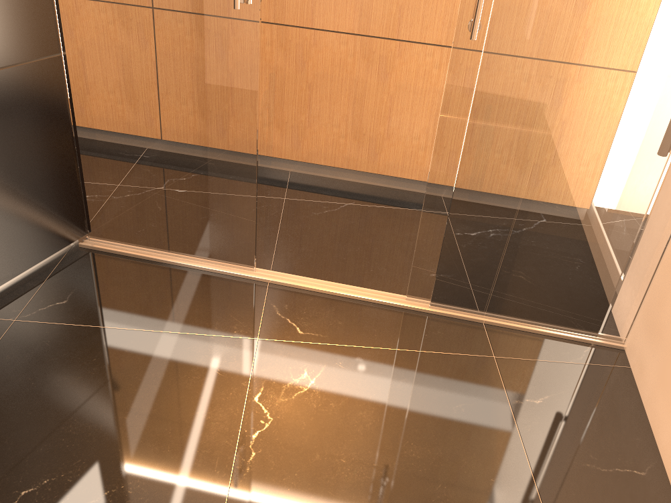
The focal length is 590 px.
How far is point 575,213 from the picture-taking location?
238 centimetres

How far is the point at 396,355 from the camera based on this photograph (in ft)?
8.09

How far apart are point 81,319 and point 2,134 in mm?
804

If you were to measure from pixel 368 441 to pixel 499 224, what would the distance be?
40.9 inches

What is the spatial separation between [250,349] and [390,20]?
203cm

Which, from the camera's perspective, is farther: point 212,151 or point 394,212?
point 394,212

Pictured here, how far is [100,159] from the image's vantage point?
2.73m

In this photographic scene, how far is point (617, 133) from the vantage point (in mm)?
2198

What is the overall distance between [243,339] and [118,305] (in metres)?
0.59

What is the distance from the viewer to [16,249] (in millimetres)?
2574

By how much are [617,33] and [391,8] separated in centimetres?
155

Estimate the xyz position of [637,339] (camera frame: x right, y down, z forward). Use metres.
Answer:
(1.28, 0.37, 2.51)

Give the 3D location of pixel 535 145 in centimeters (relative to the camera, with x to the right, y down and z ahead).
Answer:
(77, -41, 228)

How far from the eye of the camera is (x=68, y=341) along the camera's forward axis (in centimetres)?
237

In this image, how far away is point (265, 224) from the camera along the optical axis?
333cm

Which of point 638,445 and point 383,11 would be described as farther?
point 383,11

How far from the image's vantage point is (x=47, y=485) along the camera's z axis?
1809 mm

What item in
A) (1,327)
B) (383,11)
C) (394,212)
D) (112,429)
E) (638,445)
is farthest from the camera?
(394,212)

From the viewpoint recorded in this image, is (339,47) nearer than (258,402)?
No

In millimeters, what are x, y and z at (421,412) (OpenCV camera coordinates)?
(318, 599, 2203)

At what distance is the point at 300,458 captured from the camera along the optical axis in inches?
77.9

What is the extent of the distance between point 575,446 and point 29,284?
236 cm

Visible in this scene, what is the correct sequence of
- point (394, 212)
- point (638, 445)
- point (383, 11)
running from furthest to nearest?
point (394, 212) > point (383, 11) > point (638, 445)
